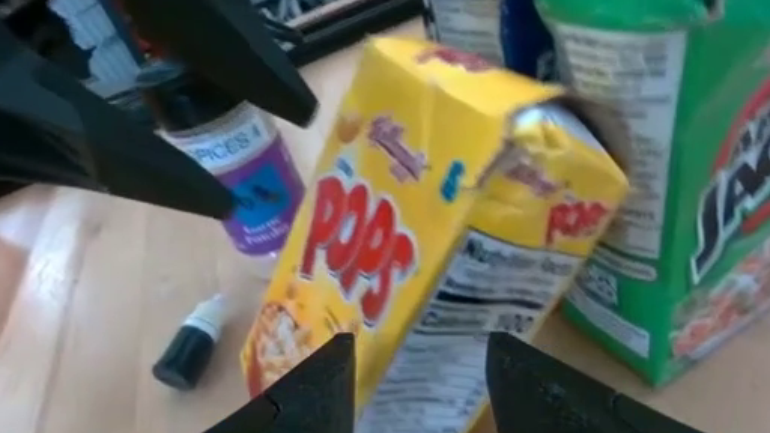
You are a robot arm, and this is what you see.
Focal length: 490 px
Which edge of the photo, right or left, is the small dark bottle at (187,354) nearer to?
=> Left
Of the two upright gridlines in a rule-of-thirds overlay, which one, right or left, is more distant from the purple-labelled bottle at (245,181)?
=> Right
